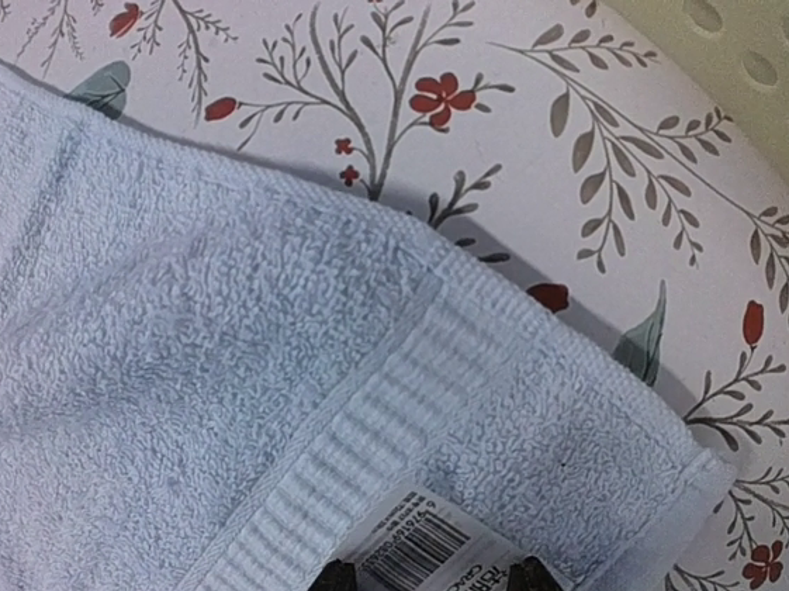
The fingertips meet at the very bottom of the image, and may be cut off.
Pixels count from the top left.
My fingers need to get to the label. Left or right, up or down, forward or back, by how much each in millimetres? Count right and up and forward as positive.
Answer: -1, 8, 1
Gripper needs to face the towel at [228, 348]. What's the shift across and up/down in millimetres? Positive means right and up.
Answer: -41, 45
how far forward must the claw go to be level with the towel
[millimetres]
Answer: 20
